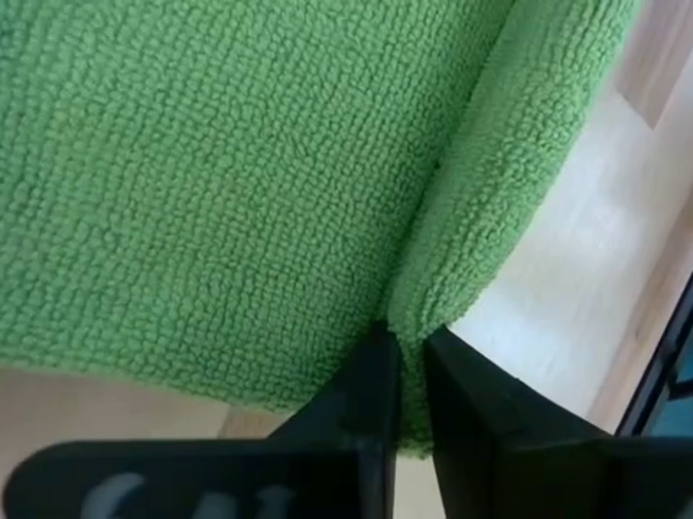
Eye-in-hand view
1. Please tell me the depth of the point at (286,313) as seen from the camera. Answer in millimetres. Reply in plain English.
The range from the camera to the point at (286,313) is 100 mm.
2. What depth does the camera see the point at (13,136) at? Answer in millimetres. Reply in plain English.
The depth of the point at (13,136) is 76 mm.
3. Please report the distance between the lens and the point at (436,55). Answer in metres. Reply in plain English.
From where the picture was taken, the point at (436,55) is about 0.102 m away.
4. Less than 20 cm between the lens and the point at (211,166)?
Yes
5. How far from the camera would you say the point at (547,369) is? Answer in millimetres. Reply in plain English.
The depth of the point at (547,369) is 138 mm.
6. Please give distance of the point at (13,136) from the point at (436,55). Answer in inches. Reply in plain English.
distance from the point at (13,136) to the point at (436,55) is roughly 3.2 in
